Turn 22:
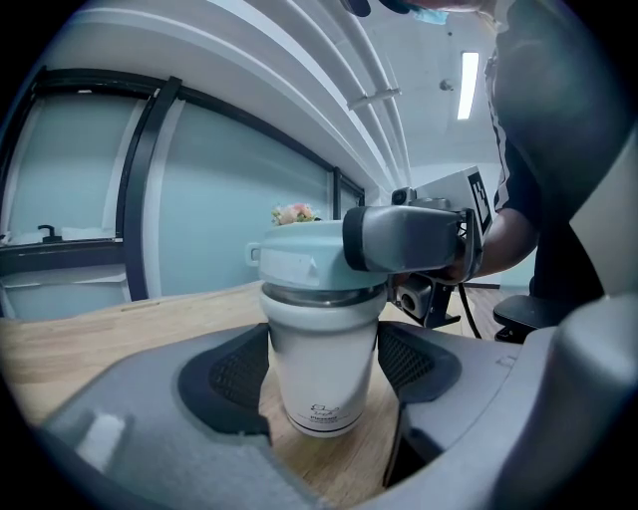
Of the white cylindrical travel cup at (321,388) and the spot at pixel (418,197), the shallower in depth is the white cylindrical travel cup at (321,388).
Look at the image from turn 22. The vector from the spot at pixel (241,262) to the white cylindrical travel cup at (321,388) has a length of 96.9 centimeters.
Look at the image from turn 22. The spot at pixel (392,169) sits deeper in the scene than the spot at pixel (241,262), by 110.1 centimeters.
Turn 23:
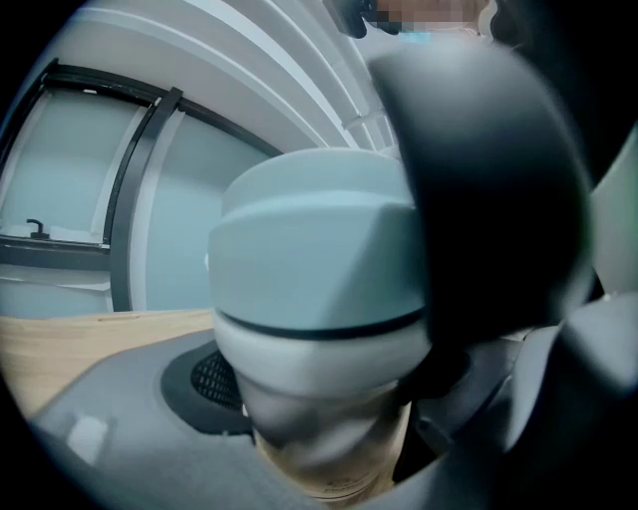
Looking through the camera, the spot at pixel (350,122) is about 95.8 centimeters away.
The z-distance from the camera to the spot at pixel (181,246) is 58.9 centimeters.
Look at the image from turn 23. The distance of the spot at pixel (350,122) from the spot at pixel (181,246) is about 141.8 centimeters.
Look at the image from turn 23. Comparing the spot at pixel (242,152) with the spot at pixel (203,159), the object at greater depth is the spot at pixel (242,152).
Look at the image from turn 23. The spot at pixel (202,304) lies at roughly 66.1 centimeters from the camera.
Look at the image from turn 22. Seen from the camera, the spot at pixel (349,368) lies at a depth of 7.0 centimeters.
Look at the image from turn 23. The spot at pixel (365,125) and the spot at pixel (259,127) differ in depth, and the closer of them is the spot at pixel (259,127).
